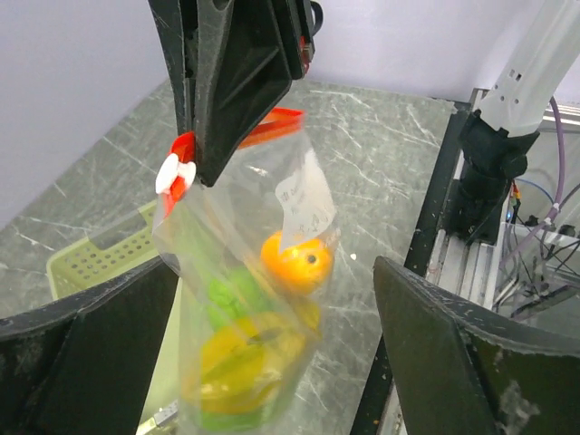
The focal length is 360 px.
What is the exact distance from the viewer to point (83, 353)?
0.08m

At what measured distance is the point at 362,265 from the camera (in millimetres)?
522

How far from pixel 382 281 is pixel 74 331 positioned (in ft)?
0.33

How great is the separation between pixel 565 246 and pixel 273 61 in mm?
874

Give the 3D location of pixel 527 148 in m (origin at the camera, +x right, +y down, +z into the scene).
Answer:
(0.308, -0.092, 0.452)

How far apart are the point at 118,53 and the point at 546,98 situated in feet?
2.63

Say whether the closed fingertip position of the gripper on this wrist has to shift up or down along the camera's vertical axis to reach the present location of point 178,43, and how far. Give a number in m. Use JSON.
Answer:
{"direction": "up", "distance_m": 0.098}

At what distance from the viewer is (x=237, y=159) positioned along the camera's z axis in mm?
209

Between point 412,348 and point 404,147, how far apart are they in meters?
0.61

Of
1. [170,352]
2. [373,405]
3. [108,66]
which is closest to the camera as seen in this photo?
[373,405]

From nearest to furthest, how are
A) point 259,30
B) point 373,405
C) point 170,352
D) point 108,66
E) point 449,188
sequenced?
point 259,30 → point 373,405 → point 170,352 → point 449,188 → point 108,66

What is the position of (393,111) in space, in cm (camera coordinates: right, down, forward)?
(21.6, -22.5, 73.1)

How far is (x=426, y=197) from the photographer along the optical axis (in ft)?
1.94

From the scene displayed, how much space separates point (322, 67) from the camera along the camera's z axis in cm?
85.5

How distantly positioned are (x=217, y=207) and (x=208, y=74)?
6.6 centimetres

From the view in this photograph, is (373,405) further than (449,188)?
No

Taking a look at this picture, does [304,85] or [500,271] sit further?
[304,85]

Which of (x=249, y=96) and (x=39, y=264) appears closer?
(x=249, y=96)

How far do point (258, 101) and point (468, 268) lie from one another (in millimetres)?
429

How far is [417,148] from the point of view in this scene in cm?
65.7

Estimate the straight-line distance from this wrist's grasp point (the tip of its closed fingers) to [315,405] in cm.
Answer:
33.7

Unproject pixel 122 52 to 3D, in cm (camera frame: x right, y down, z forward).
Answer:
(-37.2, -37.5, 78.4)

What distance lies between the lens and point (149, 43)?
84.6cm

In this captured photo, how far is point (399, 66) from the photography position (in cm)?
77.1

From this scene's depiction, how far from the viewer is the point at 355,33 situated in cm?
75.7

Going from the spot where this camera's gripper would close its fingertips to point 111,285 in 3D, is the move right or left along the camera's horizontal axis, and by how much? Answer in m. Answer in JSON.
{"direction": "left", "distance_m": 0.054}

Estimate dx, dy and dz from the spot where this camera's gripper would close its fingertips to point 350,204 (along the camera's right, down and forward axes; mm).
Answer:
(101, -45, 445)
